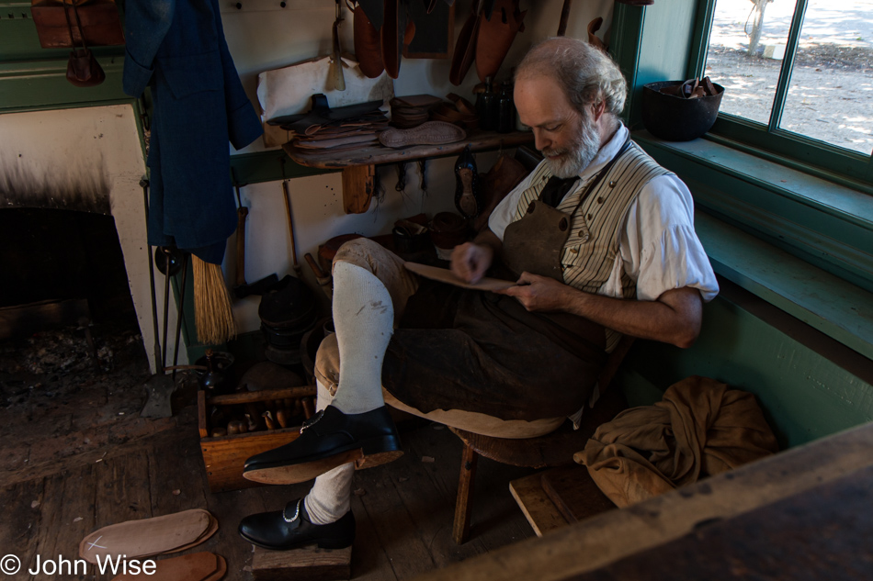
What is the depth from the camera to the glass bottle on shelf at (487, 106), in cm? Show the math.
Edge pixels: (487, 77), (487, 130)
Actual size parallel to the image plane ≈ 25.5 cm
Apparent size = 130 - 77 = 53 px
Focal length ≈ 580 px
Depth = focal length · actual size / apparent size = 580 · 25.5 / 53 = 279.1 cm
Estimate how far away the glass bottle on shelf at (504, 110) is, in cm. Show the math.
Edge pixels: (505, 81), (506, 132)
Actual size parallel to the image plane ≈ 24.4 cm
Apparent size = √((506 - 505)² + (132 - 81)²) = 51 px
Depth = focal length · actual size / apparent size = 580 · 24.4 / 51 = 277.5 cm
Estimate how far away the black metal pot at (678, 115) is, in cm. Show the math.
Edge pixels: (641, 111), (718, 111)
Actual size parallel to the image plane ≈ 29.8 cm
Apparent size = 718 - 641 = 77 px
Depth = focal length · actual size / apparent size = 580 · 29.8 / 77 = 224.5 cm
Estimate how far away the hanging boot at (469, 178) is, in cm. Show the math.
Edge pixels: (468, 145), (469, 220)
Actual size parallel to the image plane ≈ 34.1 cm
Apparent size = √((469 - 468)² + (220 - 145)²) = 75 px
Depth = focal length · actual size / apparent size = 580 · 34.1 / 75 = 263.7 cm
